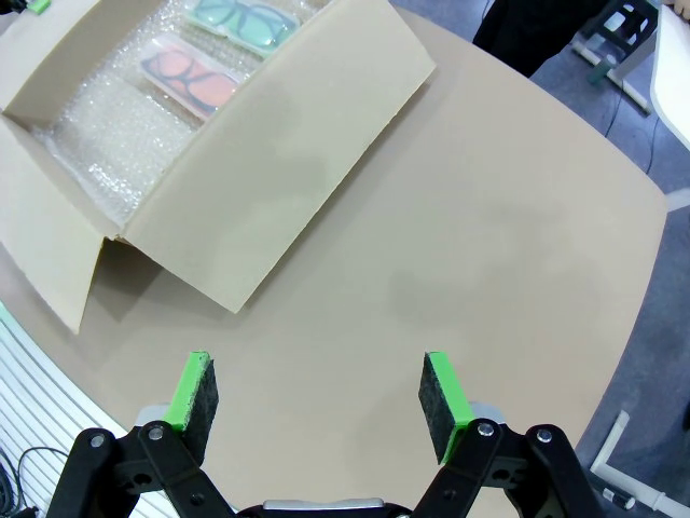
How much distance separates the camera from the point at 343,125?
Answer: Its depth is about 35 cm.
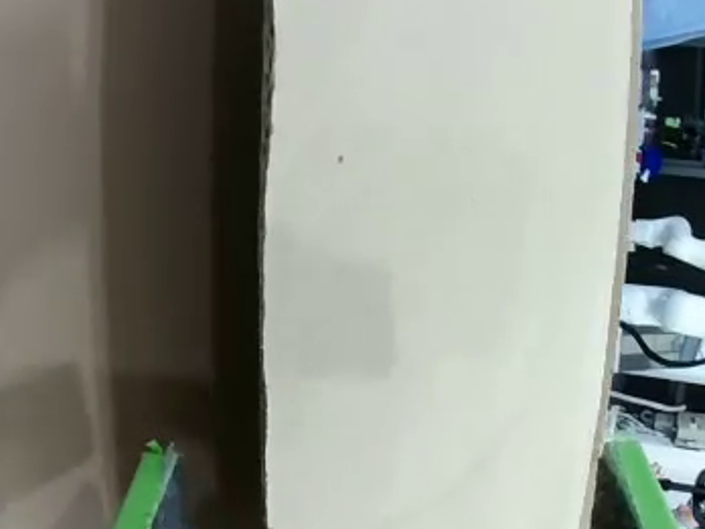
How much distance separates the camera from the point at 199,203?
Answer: Its depth is about 19 cm.
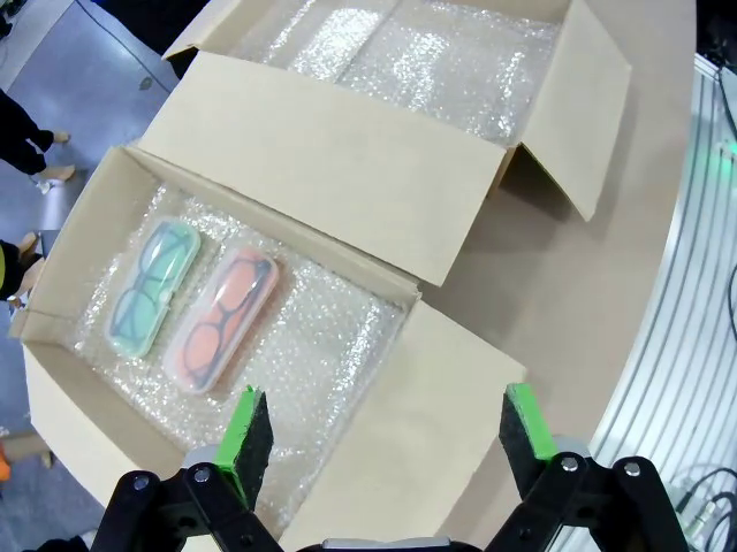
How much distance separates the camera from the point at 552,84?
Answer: Its depth is about 32 cm.
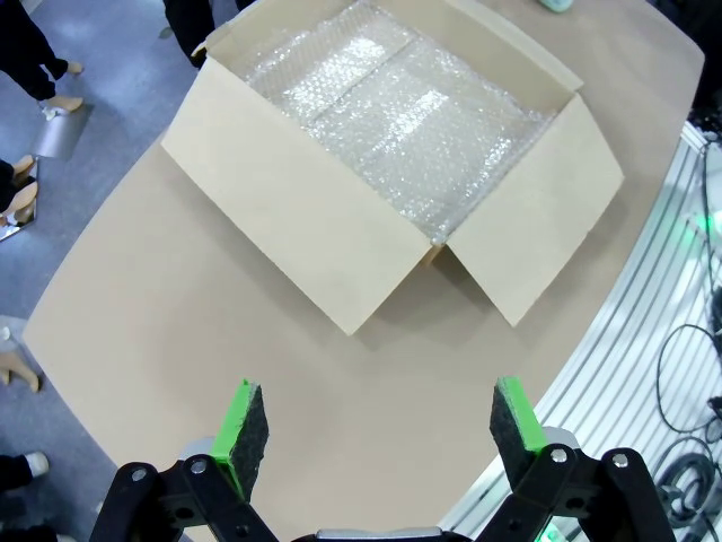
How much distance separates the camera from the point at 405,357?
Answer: Its depth is about 45 cm.
